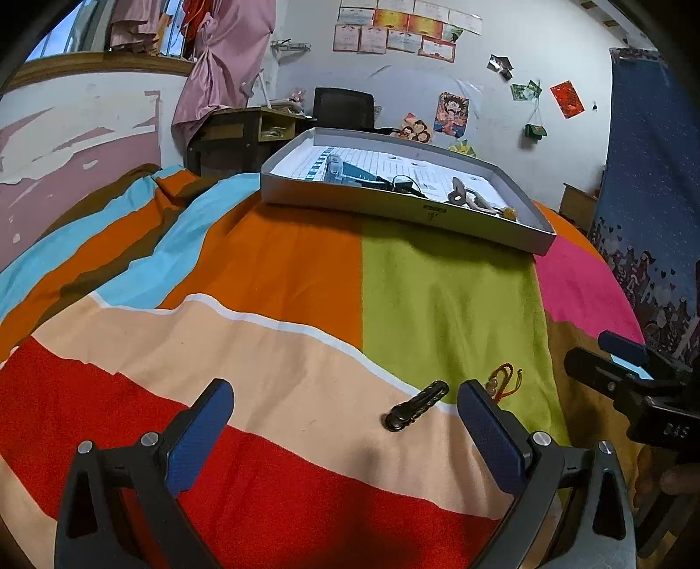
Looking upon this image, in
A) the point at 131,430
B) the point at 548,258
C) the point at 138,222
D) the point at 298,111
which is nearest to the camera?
the point at 131,430

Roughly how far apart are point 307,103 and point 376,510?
7.468 ft

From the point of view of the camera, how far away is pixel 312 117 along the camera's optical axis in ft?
4.854

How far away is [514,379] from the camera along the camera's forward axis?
197mm

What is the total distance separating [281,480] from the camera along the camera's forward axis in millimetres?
107

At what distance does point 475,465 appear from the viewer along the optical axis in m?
0.128

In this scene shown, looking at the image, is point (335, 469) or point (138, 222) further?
point (138, 222)

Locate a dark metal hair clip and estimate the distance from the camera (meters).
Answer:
(416,406), 0.156 meters

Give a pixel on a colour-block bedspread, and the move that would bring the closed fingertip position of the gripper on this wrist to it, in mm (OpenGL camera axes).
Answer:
(280, 280), offset (-52, 54, -79)

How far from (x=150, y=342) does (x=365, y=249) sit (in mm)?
196

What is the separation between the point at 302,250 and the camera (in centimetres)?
23.5

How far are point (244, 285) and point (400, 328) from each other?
126mm

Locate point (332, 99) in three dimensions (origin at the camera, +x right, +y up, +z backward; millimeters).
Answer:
(-95, 1433, -1481)

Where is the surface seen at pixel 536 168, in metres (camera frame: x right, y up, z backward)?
(1.637, 1.173, -1.668)

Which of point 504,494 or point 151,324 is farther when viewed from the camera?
point 151,324

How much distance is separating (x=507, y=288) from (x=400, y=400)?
18.2cm

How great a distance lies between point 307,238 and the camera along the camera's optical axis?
0.803ft

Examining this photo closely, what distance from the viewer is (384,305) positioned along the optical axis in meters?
0.212

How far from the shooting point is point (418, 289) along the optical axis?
0.232 m
